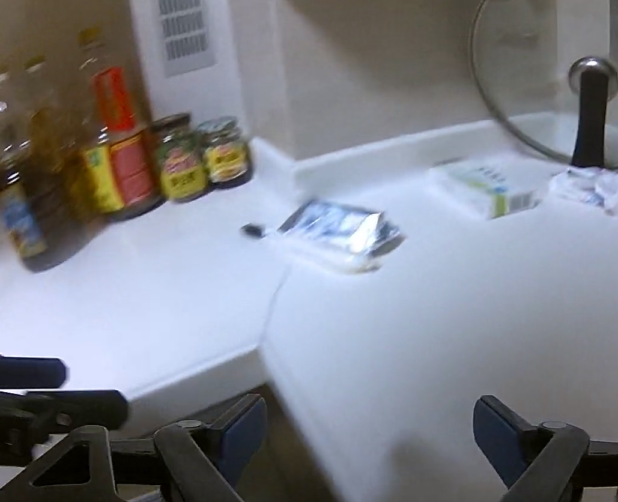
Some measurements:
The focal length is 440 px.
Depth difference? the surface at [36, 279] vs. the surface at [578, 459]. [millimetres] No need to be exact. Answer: 465
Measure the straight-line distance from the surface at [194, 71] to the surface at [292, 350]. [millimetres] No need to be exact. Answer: 501
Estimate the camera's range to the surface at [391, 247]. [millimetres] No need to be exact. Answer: 437
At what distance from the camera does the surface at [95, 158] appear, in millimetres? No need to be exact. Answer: 584
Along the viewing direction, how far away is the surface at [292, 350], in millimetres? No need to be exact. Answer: 331
